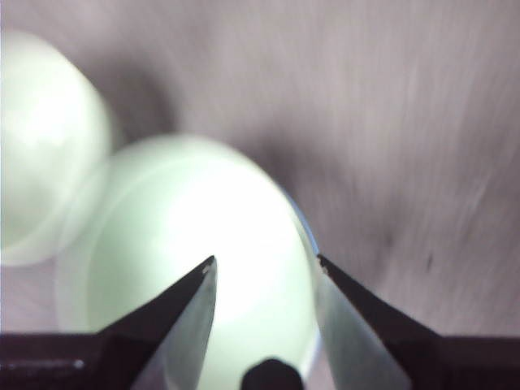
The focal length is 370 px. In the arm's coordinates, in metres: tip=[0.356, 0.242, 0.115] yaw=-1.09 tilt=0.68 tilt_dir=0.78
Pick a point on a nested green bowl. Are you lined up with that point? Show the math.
Nested green bowl: at (188, 236)
Where the gripper would land, going straight down: (297, 275)
Offset right in the image ≈ -0.069 m
Offset up in the image ≈ 0.025 m
Image right, in the arm's axes = (cos(yaw), sin(yaw)) = (cos(-1.09), sin(-1.09)) = (0.462, -0.887)
Image up, in the arm's axes = (-sin(yaw), cos(yaw)) = (0.887, 0.462)
Move = offset right * image right + offset up * image up = -0.069 * (0.462, -0.887) + 0.025 * (0.887, 0.462) = (-0.010, 0.073) m
Target = tip + move = (0.356, 0.242) + (-0.010, 0.073) = (0.346, 0.315) m
Length of the move = sqrt((-0.010)^2 + 0.073^2) = 0.074 m
Lined up (within 0.02 m)? 0.074 >= 0.02, so no
